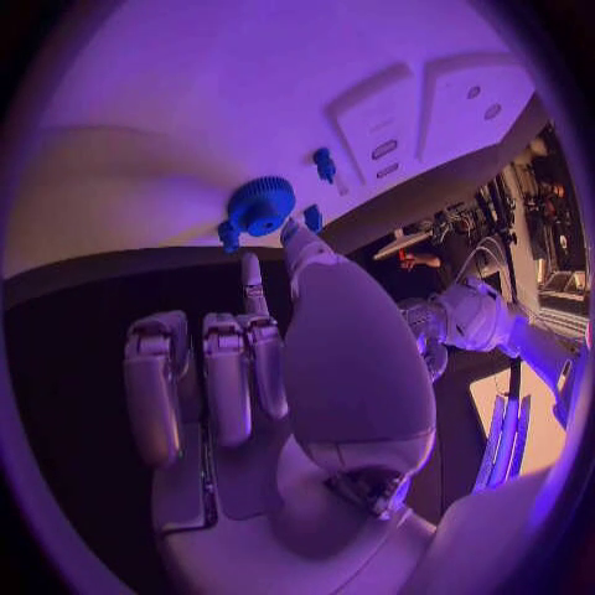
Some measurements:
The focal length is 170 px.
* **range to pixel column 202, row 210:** 11.5 centimeters
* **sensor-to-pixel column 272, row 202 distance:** 12.3 centimeters
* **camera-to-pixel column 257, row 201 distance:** 11.7 centimeters
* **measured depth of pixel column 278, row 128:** 7.5 centimeters
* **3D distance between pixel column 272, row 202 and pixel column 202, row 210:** 5.7 centimeters
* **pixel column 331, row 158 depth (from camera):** 11.2 centimeters
